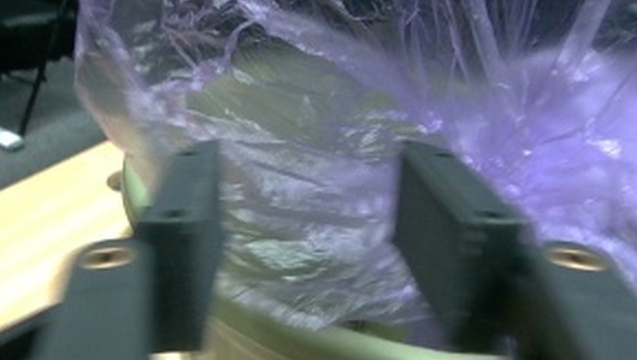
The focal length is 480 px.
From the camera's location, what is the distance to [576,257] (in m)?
0.074

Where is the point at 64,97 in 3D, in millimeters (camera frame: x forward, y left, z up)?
(2089, 1178, 383)

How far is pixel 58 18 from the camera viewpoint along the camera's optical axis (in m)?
1.705

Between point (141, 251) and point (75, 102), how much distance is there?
2314mm

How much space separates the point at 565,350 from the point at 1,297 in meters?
0.398

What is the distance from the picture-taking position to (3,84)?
6.882 ft

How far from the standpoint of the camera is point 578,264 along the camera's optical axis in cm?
7.3

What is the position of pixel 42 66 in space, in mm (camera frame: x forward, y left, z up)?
(1865, 1151, 473)

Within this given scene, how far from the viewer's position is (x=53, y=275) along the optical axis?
369mm

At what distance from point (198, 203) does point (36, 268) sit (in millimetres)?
369

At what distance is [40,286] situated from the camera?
0.357 metres

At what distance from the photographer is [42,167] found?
1597mm

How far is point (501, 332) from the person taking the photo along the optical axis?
8.1cm

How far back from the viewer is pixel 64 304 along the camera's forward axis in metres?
0.059

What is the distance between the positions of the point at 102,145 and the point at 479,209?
557 mm

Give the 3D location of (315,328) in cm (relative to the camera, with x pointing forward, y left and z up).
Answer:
(10.7, 0.1, -3.3)

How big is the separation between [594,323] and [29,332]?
0.244 ft
